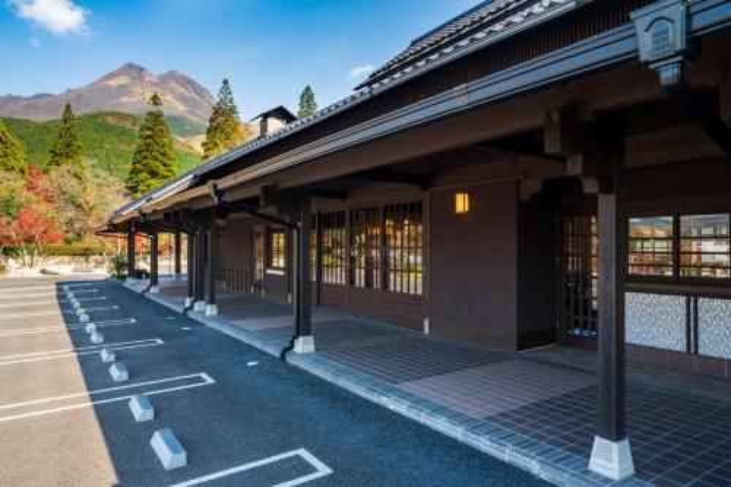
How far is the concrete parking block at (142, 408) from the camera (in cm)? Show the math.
Endpoints: (141, 394), (141, 422)
Physical size ≈ 26.2 cm
Size in the image = 422 - 394 = 28 px
Focal length ≈ 460 px
Depth = focal length * physical size / size in the image = 460 * 26.2 / 28 = 430.4 cm
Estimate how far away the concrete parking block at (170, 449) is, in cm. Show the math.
Endpoints: (157, 429), (180, 467)
Physical size ≈ 33.2 cm
Size in the image = sqrt((180 - 157)^2 + (467 - 429)^2) = 44 px
Depth = focal length * physical size / size in the image = 460 * 33.2 / 44 = 347.1 cm
